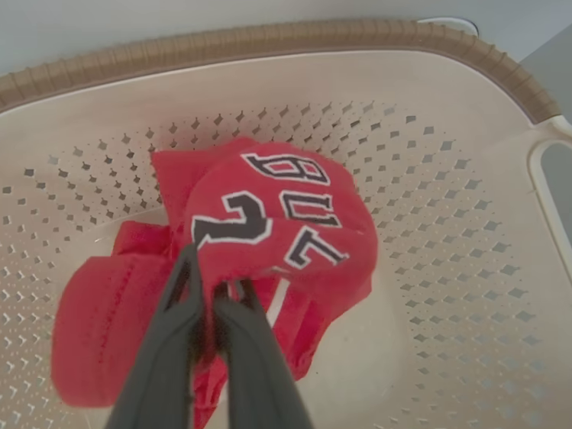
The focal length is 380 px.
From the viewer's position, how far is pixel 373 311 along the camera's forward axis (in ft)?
0.951

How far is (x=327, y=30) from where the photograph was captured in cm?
16.3

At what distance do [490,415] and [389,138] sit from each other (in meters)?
0.152

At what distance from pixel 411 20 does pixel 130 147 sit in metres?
0.147

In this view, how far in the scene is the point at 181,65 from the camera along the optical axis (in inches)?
5.93

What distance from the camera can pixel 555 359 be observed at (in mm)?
194

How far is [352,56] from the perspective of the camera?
7.04 inches

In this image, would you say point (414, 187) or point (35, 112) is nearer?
point (35, 112)

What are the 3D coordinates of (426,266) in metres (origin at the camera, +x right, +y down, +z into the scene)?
(0.084, 0.032, 0.251)

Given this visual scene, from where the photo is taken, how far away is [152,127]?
17.5cm

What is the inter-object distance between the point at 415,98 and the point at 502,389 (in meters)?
0.153

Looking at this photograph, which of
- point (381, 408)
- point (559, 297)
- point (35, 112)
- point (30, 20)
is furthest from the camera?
point (381, 408)

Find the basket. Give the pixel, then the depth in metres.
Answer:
[208,52], 0.150 metres

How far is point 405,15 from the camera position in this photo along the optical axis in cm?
17.7

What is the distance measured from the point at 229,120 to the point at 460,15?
4.80 inches

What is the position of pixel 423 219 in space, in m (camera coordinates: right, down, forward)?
(0.080, 0.003, 0.243)

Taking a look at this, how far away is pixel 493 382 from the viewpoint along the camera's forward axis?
21.7cm

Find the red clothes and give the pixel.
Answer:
[285, 224]
